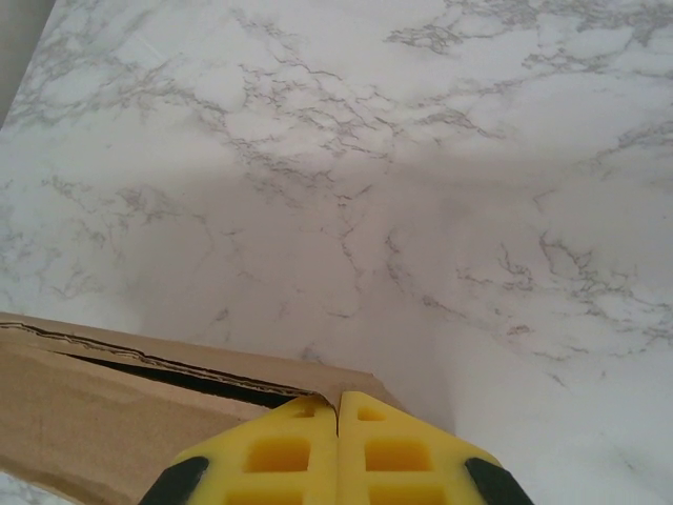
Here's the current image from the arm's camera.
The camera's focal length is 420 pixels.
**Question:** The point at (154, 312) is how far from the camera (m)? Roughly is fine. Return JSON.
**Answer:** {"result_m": 0.37}

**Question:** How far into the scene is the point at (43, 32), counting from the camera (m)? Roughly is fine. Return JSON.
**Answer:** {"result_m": 0.60}

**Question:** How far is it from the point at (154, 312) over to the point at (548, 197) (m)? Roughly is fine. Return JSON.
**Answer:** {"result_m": 0.33}

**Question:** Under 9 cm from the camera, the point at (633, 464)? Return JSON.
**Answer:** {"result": false}

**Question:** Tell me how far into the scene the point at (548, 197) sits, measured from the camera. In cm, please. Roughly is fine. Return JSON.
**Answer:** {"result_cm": 27}

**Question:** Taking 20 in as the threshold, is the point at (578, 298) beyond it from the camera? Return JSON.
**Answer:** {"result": false}

